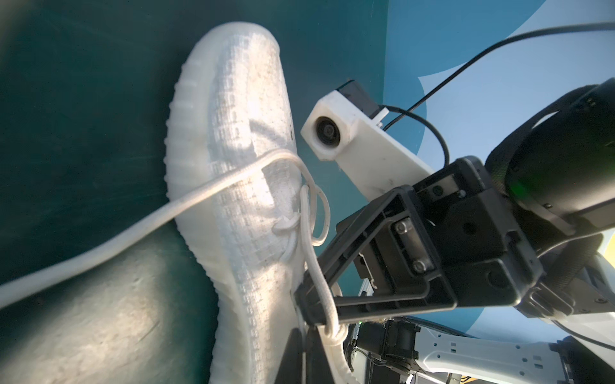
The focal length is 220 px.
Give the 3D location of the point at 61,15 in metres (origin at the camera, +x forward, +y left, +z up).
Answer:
(0.069, 0.076, 0.058)

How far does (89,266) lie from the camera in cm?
8.0

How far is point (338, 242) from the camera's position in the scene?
114 mm

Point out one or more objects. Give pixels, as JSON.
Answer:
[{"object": "braided cream laces", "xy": [186, 199]}]

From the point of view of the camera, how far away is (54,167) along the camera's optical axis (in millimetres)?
71

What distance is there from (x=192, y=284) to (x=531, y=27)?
2.305 ft

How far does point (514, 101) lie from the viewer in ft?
1.544

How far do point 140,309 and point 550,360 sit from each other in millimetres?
588

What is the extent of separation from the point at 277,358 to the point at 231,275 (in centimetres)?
5.4

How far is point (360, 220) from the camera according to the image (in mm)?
117

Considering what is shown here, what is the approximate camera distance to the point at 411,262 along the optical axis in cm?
11.8

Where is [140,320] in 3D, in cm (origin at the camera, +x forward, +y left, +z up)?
(9.9, 7.5, -4.7)

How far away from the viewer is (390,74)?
1.731ft

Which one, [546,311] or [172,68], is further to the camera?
[546,311]

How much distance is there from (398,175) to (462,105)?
0.523 meters

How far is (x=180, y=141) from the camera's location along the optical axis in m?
0.089
